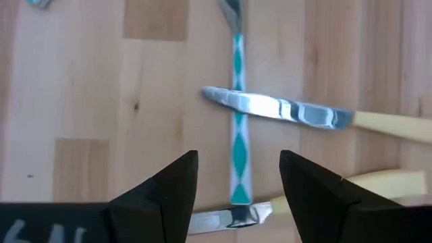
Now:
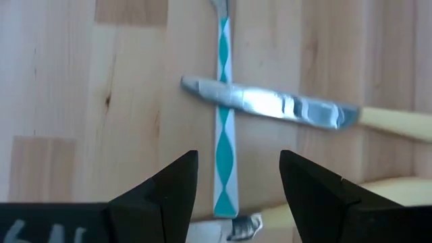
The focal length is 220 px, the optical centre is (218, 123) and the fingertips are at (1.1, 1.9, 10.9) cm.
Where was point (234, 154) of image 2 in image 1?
[248, 152]
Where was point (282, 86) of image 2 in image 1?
[288, 93]
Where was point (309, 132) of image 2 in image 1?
[311, 132]
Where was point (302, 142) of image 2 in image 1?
[304, 141]
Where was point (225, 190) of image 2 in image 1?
[241, 182]
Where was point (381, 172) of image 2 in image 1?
[371, 166]
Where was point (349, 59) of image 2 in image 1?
[345, 68]
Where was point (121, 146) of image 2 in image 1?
[149, 147]
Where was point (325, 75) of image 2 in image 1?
[323, 83]
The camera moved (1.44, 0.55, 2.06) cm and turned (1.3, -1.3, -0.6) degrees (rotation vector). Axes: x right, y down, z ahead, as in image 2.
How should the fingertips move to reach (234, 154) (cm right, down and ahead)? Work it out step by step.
In image 1: (248, 152)
Lens distortion: small
Without the rotation = (248, 152) rotated by (-1.3, 1.3, 0.6) degrees = (253, 158)
Parallax in x = 253 − 234 = 19 px
Pixels from centre = 253 − 218 = 35 px
Depth = (focal length × move right − pixels from centre × move ahead) / parallax = (220 × 1.44 − 35 × 2.06) / 19 = (316.8 − 72.1) / 19 = 244.7 / 19 = 12.9 cm
Right of the camera = (x − centre x) × depth / focal length = (234 − 218) × 12.9 / 220 = 0.9 cm
Down from the camera = (y − centre y) × depth / focal length = (154 − 123) × 12.9 / 220 = 1.8 cm
From the fingertips = (right, down, depth) − fingertips = (0.9, 1.8, 12.9) − (1.1, 1.9, 10.9) = (-0.2, -0.1, 2.0) cm
Between the fingers? no
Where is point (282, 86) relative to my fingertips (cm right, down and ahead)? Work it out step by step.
In image 1: (288, 93)
Lens distortion: small
Without the rotation = (288, 93) rotated by (-1.3, 1.3, 0.6) degrees = (294, 99)
Parallax in y = 99 − 86 = 13 px
Pixels from centre = 99 − 123 = -24 px
Depth = (focal length × move down − pixels from centre × move ahead) / parallax = (220 × 0.55 − (-24) × 2.06) / 13 = (121 − (-49.44)) / 13 = 170.44 / 13 = 13.1 cm
Right of the camera = (x − centre x) × depth / focal length = (282 − 218) × 13.1 / 220 = 3.8 cm
Down from the camera = (y − centre y) × depth / focal length = (86 − 123) × 13.1 / 220 = -2.2 cm
From the fingertips = (right, down, depth) − fingertips = (3.8, -2.2, 13.1) − (1.1, 1.9, 10.9) = (2.7, -4.1, 2.2) cm
Between the fingers? no
